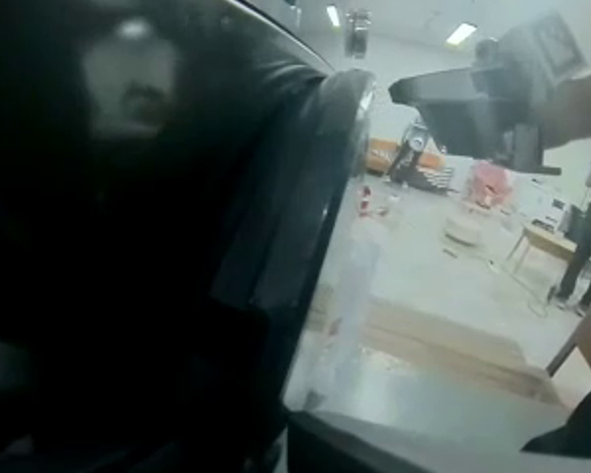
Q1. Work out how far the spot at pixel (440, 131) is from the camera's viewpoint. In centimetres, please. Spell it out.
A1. twenty-nine centimetres

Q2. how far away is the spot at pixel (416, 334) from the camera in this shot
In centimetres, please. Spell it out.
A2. one hundred thirty-five centimetres

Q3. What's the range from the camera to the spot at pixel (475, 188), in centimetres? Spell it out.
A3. five hundred twenty-five centimetres

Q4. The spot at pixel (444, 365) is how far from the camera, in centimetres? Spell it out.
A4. one hundred eighteen centimetres

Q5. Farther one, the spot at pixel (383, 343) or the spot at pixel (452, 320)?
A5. the spot at pixel (452, 320)

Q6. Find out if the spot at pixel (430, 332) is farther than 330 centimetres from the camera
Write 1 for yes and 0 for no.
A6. 0

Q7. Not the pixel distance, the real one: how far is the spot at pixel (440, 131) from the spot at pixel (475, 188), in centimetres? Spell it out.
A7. five hundred ninety-seven centimetres

